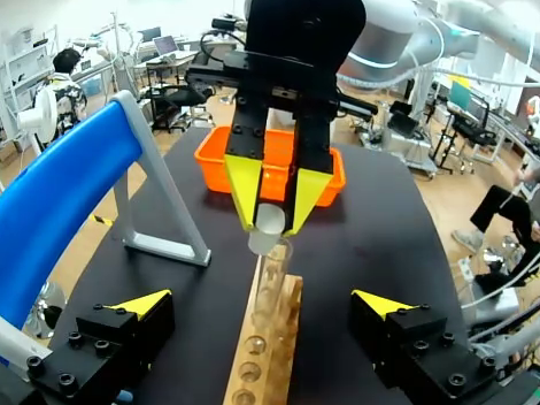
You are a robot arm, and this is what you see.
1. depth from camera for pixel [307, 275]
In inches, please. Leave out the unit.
15
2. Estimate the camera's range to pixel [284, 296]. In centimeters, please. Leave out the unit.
34
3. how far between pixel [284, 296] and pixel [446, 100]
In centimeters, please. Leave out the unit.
256
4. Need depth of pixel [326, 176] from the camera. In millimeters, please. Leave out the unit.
174
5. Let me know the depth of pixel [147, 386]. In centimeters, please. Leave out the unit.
22
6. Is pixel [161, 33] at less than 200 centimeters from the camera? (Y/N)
N.
